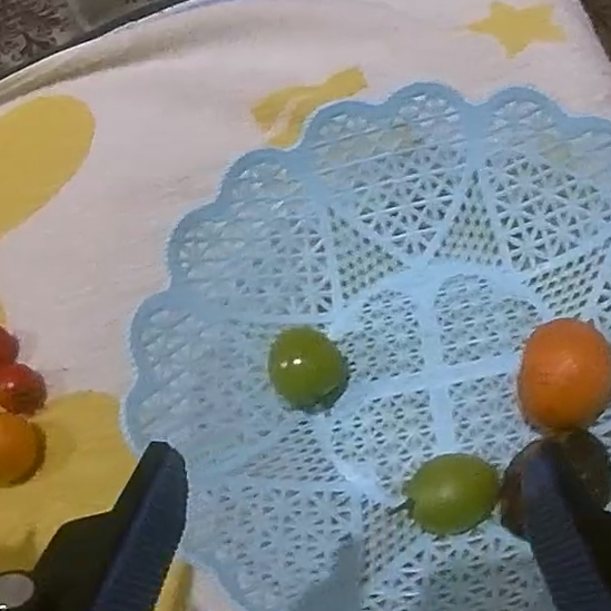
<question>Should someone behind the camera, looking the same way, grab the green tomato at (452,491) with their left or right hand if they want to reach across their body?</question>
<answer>Left</answer>
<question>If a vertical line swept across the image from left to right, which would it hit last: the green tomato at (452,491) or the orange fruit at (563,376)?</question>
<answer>The orange fruit</answer>
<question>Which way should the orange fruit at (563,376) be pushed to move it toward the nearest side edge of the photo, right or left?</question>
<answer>Right</answer>
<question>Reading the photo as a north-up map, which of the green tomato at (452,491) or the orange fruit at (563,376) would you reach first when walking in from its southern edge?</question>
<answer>The green tomato</answer>
